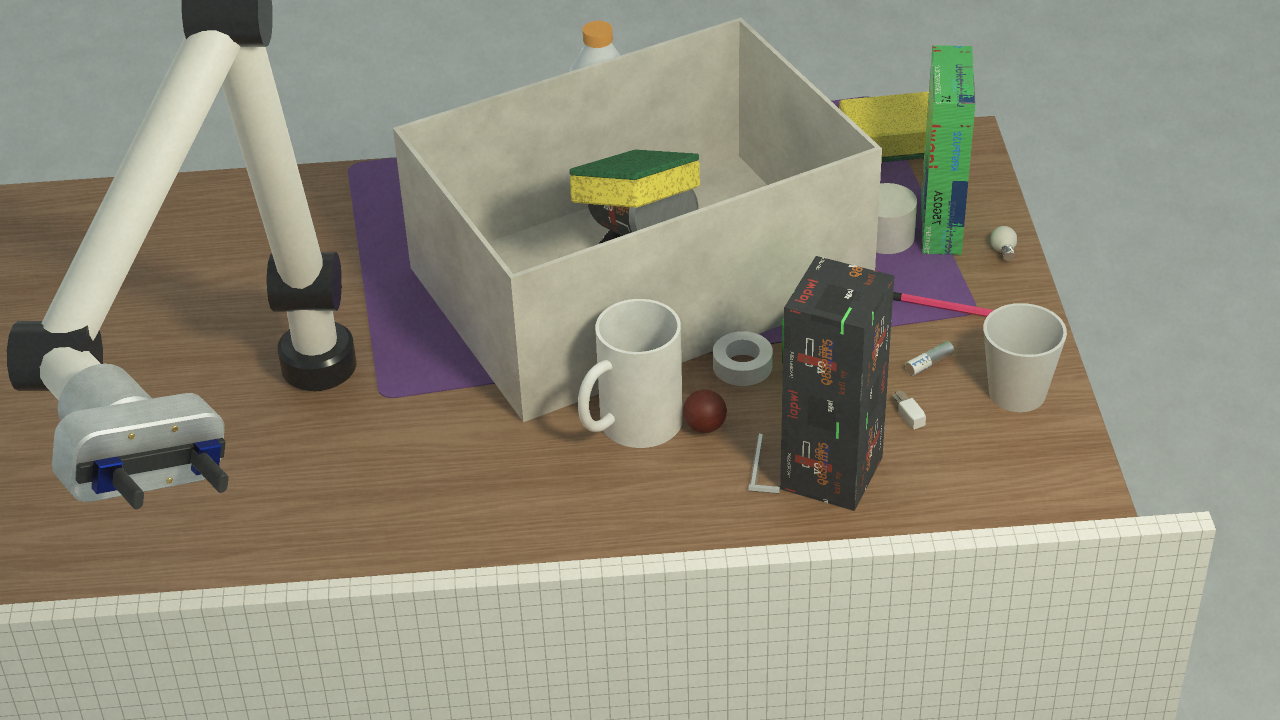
**how far is the cup at (1022, 354) from the ball at (704, 411) in real life**
0.29 m

**Any idea how far the spot at pixel (1194, 712) is from the spot at pixel (245, 523)?**
1.20 m

**Which sits closer to the camera, the spot at pixel (1247, 714) or the cup at (1022, 354), in this frame?**
the cup at (1022, 354)

**I'd like the distance from the camera to the ball at (704, 411).**
1.91 m

**The spot at pixel (1194, 712) is how far from the camera?**
2.48 m

